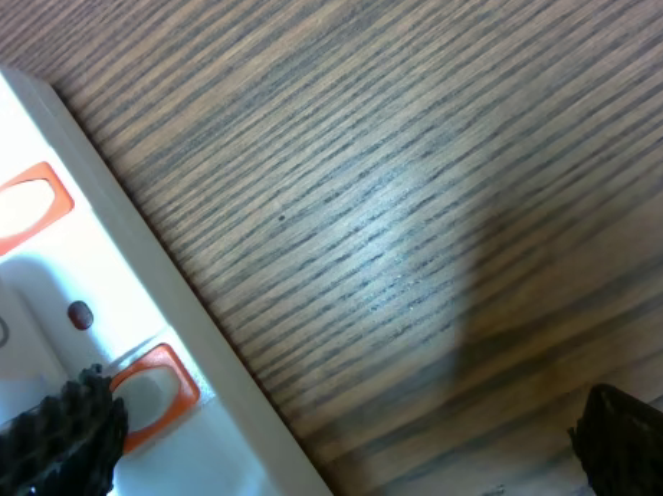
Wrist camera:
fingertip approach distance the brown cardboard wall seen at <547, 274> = brown cardboard wall not visible
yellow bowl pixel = yellow bowl not visible
orange-rimmed switch pixel = <150, 388>
